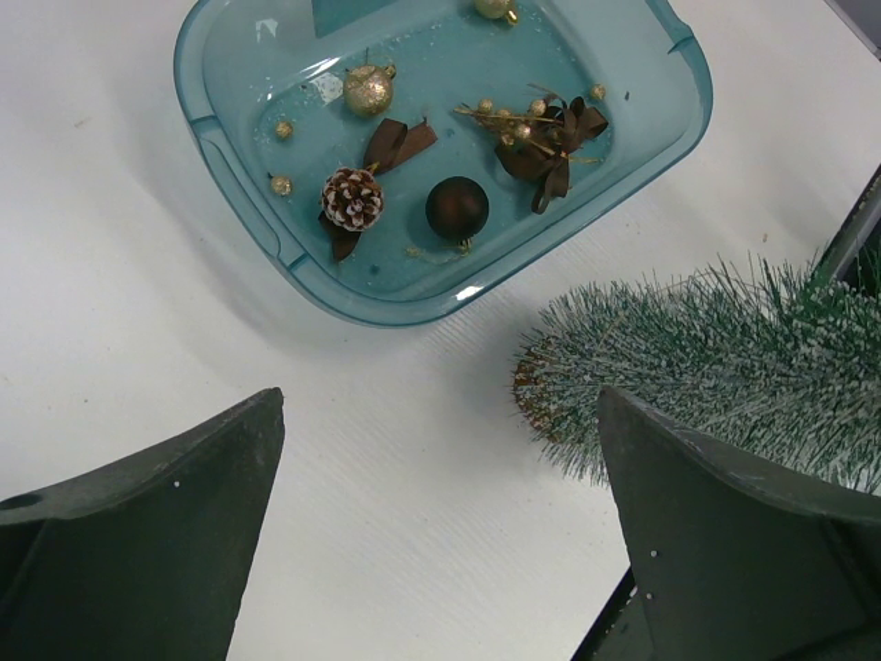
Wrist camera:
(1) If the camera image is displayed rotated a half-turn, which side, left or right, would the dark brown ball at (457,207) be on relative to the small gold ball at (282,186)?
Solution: left
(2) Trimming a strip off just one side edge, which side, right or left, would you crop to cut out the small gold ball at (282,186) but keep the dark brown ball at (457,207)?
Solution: left
